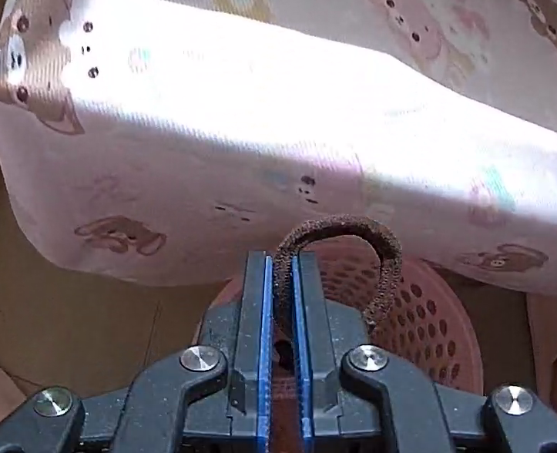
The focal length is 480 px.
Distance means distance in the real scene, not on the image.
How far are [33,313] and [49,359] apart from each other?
0.059m

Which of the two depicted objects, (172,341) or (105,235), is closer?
(105,235)

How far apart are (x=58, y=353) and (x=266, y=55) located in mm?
483

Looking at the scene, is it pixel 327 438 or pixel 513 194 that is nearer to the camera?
pixel 327 438

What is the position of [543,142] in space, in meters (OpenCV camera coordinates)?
(0.121, -0.034, 0.190)

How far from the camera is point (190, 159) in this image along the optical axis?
171mm

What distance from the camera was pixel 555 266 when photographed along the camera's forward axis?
0.228 meters

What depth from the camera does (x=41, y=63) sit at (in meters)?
0.160

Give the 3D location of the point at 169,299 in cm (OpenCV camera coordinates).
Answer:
(-13.0, 9.1, 56.1)

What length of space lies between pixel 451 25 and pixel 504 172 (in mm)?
78

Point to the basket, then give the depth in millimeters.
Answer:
(426,330), 428 millimeters

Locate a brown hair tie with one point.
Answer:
[341, 246]

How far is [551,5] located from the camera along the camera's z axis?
22.6 centimetres

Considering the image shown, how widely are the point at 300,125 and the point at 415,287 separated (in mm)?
279

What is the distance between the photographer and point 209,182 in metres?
0.183

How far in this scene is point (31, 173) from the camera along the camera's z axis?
21.5cm

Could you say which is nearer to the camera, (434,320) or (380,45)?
(380,45)

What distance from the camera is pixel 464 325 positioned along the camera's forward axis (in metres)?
0.378

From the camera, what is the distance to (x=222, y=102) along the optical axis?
0.553 ft
